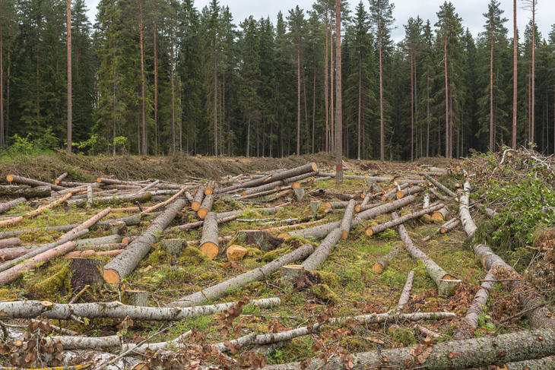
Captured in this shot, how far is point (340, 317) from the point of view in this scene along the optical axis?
4.59 m

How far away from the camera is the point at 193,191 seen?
12.9 m

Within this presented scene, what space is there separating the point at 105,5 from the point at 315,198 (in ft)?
84.1

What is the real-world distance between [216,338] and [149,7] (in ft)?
111

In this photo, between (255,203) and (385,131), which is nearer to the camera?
(255,203)

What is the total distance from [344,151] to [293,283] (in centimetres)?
4065

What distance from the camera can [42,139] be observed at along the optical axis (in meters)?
28.6

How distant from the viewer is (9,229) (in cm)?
890

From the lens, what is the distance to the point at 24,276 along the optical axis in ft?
18.8

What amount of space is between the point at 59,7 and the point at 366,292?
4677 centimetres

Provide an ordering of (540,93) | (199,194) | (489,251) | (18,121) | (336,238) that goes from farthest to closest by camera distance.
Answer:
(540,93)
(18,121)
(199,194)
(336,238)
(489,251)

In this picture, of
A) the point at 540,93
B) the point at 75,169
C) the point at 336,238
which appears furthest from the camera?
the point at 540,93

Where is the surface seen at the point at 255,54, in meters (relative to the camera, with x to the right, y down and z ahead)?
(-2.44, -14.72, 42.34)

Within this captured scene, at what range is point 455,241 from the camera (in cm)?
859

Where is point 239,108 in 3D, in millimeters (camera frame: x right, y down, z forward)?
(-4802, -9604, 47062)

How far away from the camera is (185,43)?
38719mm

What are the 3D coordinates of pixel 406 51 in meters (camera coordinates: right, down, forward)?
(15.94, -16.55, 46.53)

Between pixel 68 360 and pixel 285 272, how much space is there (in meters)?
3.20

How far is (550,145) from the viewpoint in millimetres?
43969

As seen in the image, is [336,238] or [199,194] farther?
[199,194]

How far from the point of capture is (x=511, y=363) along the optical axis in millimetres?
3625

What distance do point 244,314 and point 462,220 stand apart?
6.85 m

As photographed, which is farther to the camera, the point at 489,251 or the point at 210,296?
the point at 489,251
